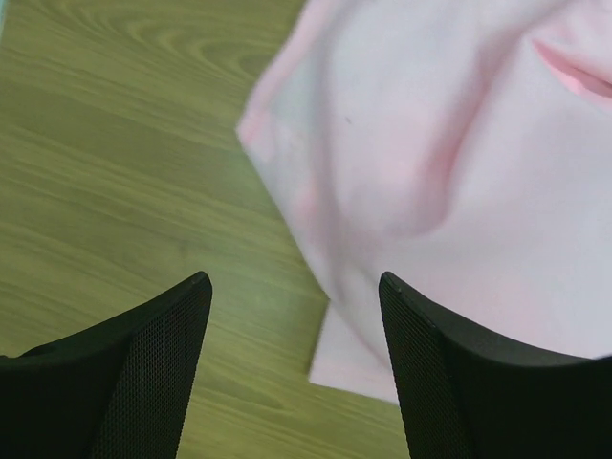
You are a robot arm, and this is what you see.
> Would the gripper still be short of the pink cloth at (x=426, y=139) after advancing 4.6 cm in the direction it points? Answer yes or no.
yes
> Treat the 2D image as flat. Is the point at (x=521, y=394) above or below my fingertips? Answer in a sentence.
In the 2D image, the point at (x=521, y=394) is below the fingertips.
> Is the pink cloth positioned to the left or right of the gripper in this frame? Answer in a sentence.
The answer is right.
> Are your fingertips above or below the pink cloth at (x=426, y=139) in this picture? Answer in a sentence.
The fingertips appear below the pink cloth at (x=426, y=139) in the picture.
